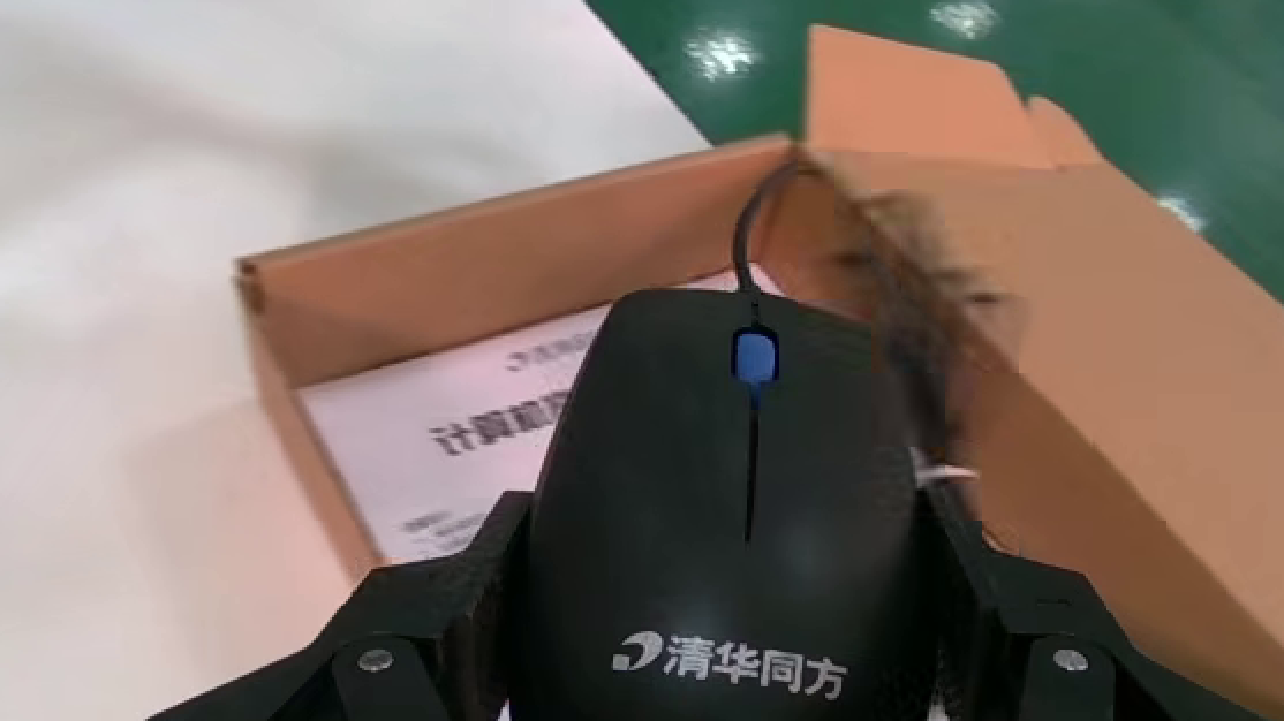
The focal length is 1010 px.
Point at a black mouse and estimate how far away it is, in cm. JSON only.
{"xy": [720, 689], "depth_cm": 11.9}
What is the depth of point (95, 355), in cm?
28.4
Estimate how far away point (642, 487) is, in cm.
13.2
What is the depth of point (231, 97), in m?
0.365
